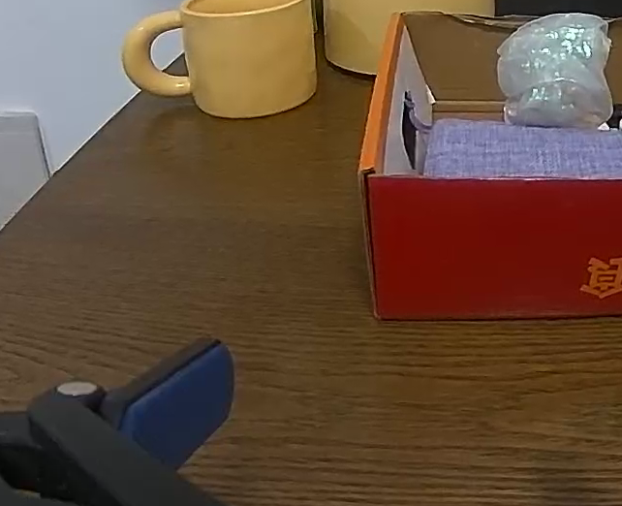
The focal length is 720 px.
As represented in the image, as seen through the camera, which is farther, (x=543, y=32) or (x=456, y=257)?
(x=543, y=32)

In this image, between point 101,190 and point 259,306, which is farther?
point 101,190

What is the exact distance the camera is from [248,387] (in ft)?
0.947

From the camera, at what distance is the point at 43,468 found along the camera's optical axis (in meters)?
0.095

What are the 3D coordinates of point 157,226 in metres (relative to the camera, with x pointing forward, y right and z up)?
(0.399, -0.086, 0.013)

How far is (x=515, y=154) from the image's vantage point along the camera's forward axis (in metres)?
0.324

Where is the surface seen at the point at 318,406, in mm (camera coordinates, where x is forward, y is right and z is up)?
(276, 1, -59)

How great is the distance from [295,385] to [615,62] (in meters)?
0.317

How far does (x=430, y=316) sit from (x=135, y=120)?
309mm

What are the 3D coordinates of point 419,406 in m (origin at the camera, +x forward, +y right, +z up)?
(0.269, 0.039, -0.059)

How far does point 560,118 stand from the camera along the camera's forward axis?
335mm

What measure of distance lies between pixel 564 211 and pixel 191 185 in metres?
0.242

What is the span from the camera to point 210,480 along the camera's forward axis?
251mm

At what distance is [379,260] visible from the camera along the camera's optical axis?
29.1 centimetres

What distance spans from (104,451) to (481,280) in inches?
8.84

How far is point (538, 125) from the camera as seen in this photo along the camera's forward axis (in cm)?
34.3

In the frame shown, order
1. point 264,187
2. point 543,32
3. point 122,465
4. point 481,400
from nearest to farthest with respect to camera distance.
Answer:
1. point 122,465
2. point 481,400
3. point 543,32
4. point 264,187

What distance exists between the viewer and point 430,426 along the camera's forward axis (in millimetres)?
260

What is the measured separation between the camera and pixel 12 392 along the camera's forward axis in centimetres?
29.7

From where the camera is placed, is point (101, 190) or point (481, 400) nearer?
point (481, 400)

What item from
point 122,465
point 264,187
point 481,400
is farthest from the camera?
point 264,187

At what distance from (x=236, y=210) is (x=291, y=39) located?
15.1 centimetres

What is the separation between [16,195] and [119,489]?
1.085 meters
